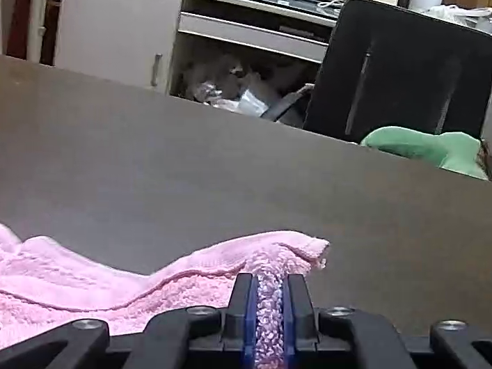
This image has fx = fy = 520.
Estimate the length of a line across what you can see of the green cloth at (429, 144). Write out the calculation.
Real size: about 27.5 cm
Opposite edges: (375, 129), (481, 159)
Size in pixels = sqrt((481 - 375)^2 + (159 - 129)^2) = 110 px
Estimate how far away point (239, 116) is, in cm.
58.5
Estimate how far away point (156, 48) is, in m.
1.603
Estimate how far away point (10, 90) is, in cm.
50.3
